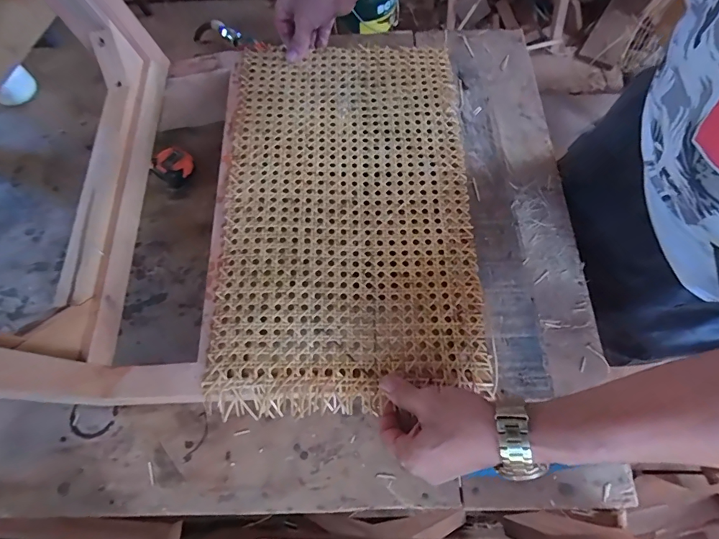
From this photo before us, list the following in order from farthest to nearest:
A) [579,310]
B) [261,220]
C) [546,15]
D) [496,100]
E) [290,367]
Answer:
[546,15]
[496,100]
[579,310]
[261,220]
[290,367]

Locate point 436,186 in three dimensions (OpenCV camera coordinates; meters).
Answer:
(0.096, -0.103, 0.499)

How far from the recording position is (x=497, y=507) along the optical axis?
47.2 centimetres

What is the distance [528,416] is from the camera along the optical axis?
31.5cm

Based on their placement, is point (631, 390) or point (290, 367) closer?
point (631, 390)

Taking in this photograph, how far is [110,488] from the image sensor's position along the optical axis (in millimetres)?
482

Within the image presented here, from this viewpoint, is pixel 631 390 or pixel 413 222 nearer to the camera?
pixel 631 390

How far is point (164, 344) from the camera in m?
0.545

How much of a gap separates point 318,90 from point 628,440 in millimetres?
520

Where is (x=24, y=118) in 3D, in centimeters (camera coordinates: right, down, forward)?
(-54.9, -24.7, 66.3)

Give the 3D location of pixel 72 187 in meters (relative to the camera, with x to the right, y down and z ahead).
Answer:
(-0.457, -0.131, 0.643)

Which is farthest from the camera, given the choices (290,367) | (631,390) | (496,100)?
(496,100)

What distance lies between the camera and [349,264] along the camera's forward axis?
45.8 cm

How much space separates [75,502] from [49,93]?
2.106 ft

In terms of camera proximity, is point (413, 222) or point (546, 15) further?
point (546, 15)

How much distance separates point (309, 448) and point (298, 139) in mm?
389

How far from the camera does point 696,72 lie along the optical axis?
11.54 inches

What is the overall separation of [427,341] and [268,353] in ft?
0.544

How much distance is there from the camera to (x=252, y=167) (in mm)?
497

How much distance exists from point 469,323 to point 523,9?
201.6 centimetres

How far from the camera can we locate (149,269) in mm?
588

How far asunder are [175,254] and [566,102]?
1653 millimetres

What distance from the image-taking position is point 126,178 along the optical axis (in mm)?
488
